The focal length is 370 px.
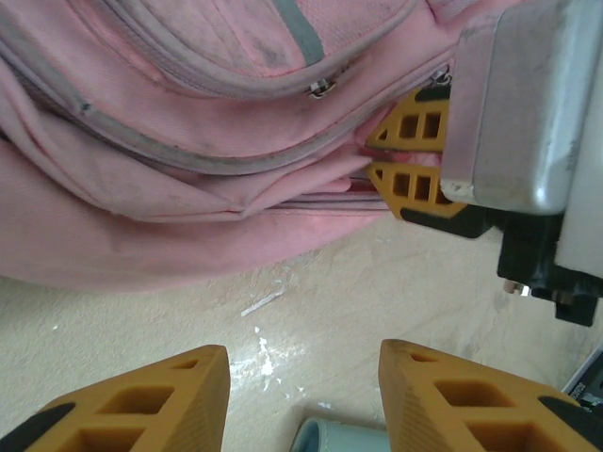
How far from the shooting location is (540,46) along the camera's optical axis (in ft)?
0.222

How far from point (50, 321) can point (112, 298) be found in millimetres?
22

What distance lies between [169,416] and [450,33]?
0.138 metres

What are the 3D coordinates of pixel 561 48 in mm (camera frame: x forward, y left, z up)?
(64, -46, 31)

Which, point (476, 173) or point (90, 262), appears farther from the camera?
point (90, 262)

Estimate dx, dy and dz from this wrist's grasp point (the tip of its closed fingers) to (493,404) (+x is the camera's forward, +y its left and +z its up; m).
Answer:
(-0.025, -0.034, 0.001)

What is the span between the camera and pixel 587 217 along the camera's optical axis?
6.9cm

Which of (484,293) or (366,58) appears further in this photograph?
(484,293)

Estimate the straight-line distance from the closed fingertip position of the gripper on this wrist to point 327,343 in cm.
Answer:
11.4

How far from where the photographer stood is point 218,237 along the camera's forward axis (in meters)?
0.143

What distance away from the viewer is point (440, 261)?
256 mm

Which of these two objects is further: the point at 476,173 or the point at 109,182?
the point at 109,182

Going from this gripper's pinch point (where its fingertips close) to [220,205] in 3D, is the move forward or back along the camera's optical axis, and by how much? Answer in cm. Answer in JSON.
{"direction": "forward", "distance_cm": 3.6}

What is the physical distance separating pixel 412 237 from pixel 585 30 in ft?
0.605

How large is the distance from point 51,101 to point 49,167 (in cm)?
1.8

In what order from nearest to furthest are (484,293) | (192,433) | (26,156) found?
(192,433) < (26,156) < (484,293)

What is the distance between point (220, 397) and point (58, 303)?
86mm

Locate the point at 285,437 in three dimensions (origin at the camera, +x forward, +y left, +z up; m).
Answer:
(0.185, 0.007, -0.107)

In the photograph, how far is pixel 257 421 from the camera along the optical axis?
0.178 metres

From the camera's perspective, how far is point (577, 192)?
2.75 inches

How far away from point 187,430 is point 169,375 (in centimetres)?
1.3

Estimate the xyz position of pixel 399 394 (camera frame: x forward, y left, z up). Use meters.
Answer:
(0.077, -0.021, -0.035)

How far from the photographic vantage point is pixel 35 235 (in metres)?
0.108

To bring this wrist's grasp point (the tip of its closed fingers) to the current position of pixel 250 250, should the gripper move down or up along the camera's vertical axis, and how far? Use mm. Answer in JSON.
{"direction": "up", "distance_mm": 24}

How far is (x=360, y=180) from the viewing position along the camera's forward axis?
0.523 feet

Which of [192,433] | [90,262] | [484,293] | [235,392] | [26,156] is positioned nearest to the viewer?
[192,433]

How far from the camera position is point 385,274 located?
22.7 centimetres
